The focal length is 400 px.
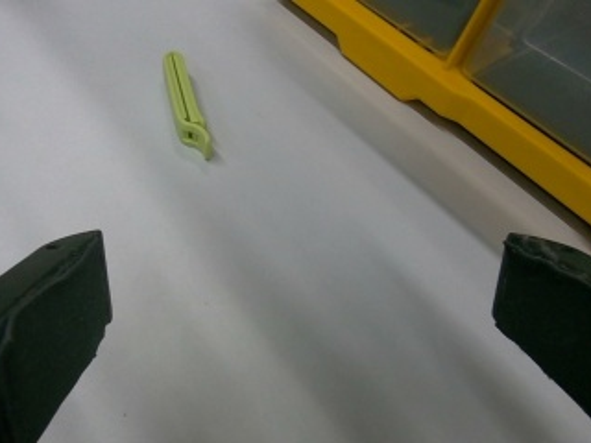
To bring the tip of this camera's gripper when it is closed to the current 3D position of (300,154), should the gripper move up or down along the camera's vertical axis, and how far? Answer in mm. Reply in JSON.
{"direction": "up", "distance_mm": 38}

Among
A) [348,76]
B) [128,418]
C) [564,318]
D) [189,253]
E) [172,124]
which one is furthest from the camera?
[348,76]

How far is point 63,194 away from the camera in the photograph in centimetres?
15.3

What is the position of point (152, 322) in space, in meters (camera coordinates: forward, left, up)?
(0.132, 0.048, -0.034)

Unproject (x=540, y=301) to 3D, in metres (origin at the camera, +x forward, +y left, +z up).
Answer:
(0.082, -0.048, -0.016)

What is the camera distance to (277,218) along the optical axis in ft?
0.550

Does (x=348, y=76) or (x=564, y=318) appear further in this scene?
(x=348, y=76)

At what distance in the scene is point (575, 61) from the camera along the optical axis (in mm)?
174

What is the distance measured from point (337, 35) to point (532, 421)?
227 mm

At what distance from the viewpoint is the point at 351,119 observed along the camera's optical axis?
21.4 cm

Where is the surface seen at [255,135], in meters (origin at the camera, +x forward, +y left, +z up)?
(0.193, 0.019, 0.041)

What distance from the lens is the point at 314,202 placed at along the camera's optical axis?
0.177 meters

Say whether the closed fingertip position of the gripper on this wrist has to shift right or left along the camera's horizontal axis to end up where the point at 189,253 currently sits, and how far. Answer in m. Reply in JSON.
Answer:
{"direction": "left", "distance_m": 0.041}

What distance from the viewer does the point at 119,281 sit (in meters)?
0.138

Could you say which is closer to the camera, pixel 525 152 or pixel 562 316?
pixel 562 316

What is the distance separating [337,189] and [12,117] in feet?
0.489

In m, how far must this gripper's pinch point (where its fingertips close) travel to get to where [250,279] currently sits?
0.043

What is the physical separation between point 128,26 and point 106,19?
14 millimetres

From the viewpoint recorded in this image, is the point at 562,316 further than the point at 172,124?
No

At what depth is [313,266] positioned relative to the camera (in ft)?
0.518

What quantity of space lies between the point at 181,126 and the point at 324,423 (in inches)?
5.06

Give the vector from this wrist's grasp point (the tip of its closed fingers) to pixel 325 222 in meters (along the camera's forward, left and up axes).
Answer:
(0.059, -0.012, 0.006)

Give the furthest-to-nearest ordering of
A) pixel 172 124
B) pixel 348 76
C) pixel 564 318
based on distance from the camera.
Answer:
pixel 348 76 > pixel 172 124 > pixel 564 318

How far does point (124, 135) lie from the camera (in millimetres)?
176

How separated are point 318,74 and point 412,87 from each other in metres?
0.052

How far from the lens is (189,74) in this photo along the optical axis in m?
0.209

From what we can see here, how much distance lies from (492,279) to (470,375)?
4.5 cm
